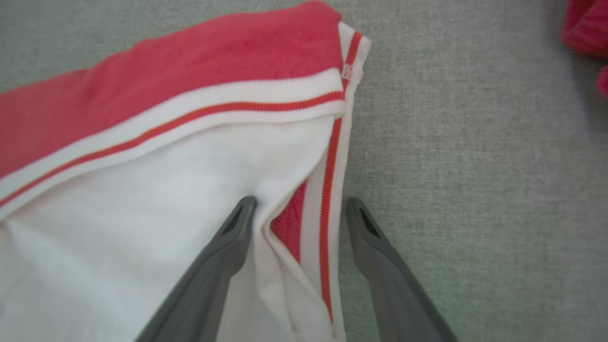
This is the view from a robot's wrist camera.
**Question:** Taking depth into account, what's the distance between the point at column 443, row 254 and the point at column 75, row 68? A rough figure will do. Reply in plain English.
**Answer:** Looks like 199 mm.

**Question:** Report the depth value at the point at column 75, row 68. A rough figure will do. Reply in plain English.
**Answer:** The depth is 119 mm.

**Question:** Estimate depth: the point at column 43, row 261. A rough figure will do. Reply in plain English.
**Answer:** The depth is 104 mm.

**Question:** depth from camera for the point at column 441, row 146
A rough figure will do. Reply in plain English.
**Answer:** That's 92 mm.

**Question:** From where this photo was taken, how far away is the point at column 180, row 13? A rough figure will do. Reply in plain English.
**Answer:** It's roughly 114 mm from the lens.

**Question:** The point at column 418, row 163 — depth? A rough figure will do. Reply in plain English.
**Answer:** 92 mm.

